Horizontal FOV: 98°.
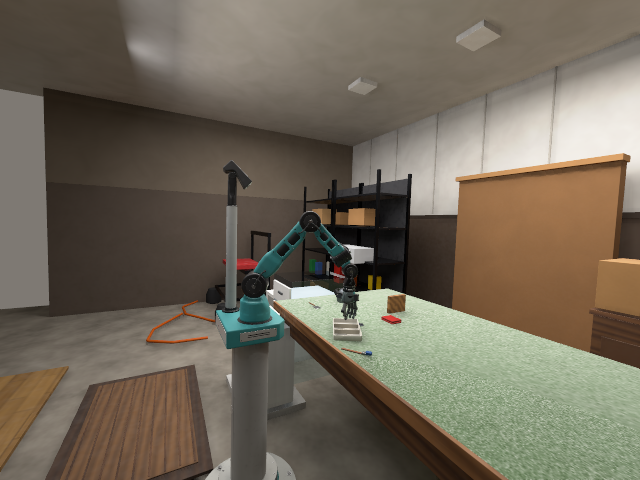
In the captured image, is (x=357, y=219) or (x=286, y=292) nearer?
(x=286, y=292)

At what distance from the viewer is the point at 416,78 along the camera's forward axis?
3104mm

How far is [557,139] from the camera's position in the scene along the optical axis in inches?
110.15

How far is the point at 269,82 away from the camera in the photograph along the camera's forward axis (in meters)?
3.29

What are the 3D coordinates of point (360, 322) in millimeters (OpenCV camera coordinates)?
(252, 514, 1749)

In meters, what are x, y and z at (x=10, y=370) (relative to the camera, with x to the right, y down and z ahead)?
(-2.714, 1.144, 2.461)

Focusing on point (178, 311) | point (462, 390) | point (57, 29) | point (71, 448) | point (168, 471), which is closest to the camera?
point (462, 390)

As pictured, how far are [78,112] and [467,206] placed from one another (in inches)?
204.33

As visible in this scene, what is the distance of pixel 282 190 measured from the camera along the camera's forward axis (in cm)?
521.2

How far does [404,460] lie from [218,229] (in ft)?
13.33

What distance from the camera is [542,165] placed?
2.63 meters

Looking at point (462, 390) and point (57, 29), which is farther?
point (57, 29)

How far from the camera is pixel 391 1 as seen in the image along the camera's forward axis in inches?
80.63

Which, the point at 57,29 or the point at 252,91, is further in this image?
the point at 252,91

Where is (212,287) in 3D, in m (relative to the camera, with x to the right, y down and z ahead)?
(-1.806, 0.798, 4.714)

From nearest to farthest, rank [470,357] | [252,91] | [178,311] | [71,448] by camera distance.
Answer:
[470,357] < [71,448] < [252,91] < [178,311]

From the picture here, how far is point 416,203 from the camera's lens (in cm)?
438.7

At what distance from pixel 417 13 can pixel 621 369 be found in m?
2.56

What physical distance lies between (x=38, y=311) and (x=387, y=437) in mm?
4944

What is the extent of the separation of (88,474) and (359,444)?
4.847 ft

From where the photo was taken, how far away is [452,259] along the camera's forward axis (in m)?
3.83

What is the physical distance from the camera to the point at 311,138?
17.787 feet

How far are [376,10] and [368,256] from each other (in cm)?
235.3
